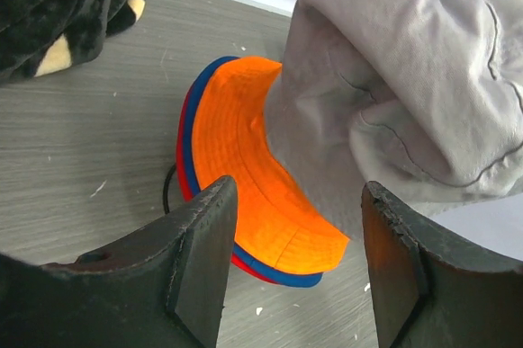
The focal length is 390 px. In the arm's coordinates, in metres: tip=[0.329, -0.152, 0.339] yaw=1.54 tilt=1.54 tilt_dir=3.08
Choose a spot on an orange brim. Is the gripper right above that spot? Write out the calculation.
Orange brim: pixel (285, 236)
Where the gripper would land: (58, 325)
Error right in the picture: about 0.124 m
Error up in the picture: about 0.069 m
Picture right, in the arm's axes = (cos(yaw), sin(yaw)) = (cos(1.54), sin(1.54)) = (0.031, 1.000)
Picture up, in the arm's axes = (-sin(yaw), cos(yaw)) = (-1.000, 0.031)
Move = error right * picture right + error up * picture up = 0.124 * (0.031, 1.000) + 0.069 * (-1.000, 0.031) = (-0.065, 0.126) m
Goal = tip + move = (0.329, -0.152) + (-0.065, 0.126) = (0.264, -0.026) m
Length of the move = sqrt((-0.065)^2 + 0.126^2) = 0.142 m
Lined up (within 0.02 m)? 0.142 >= 0.02, so no
